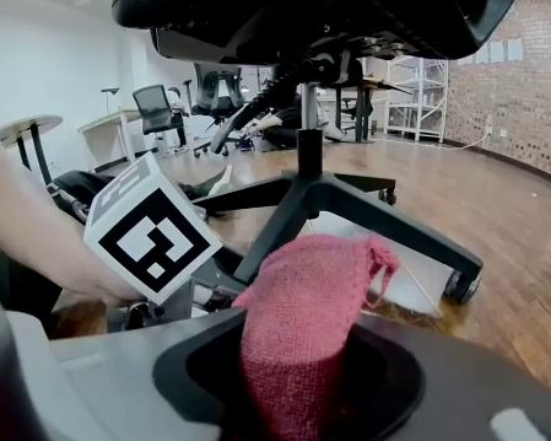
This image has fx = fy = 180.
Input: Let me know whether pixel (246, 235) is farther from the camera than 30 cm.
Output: Yes
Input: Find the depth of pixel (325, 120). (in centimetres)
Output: The camera is 176.9 cm from pixel (325, 120).
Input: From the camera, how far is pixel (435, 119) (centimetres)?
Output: Close to 232.9 cm.
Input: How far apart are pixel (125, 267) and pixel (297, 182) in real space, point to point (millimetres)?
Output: Estimated: 290 mm.
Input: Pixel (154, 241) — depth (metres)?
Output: 0.111 m or so.
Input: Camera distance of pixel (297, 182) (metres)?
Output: Depth: 0.338 m.
